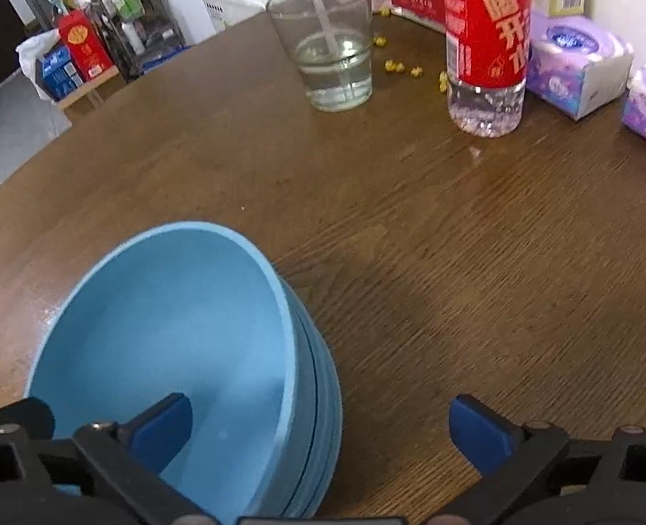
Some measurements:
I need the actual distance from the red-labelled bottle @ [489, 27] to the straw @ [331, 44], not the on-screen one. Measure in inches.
About 5.2 in apart.
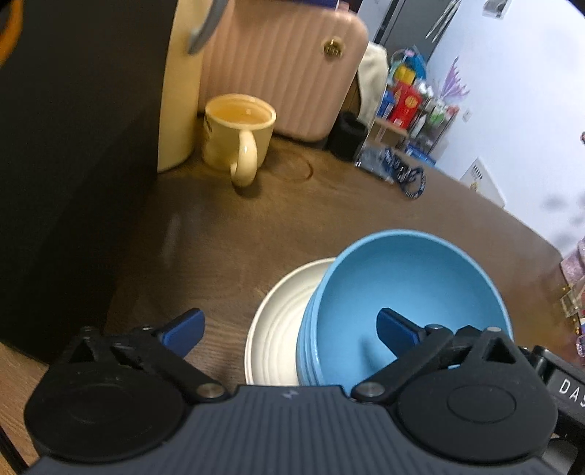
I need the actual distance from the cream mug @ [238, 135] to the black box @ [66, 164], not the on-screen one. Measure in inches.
About 8.9 in apart.
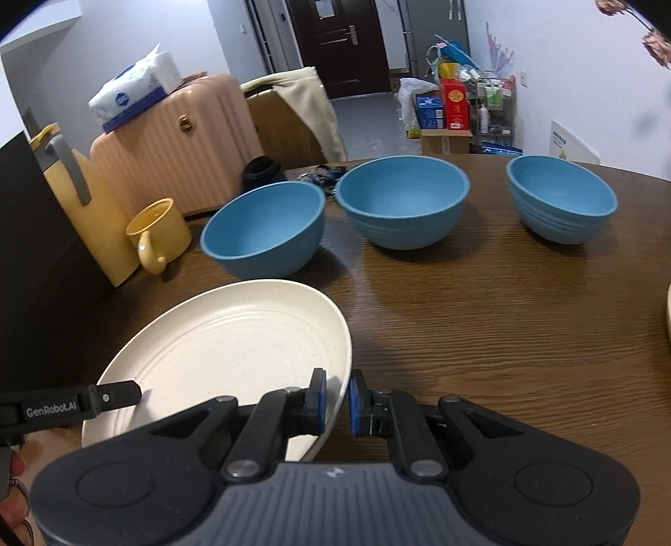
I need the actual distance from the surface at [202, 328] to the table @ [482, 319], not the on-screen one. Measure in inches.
About 9.7 in apart.
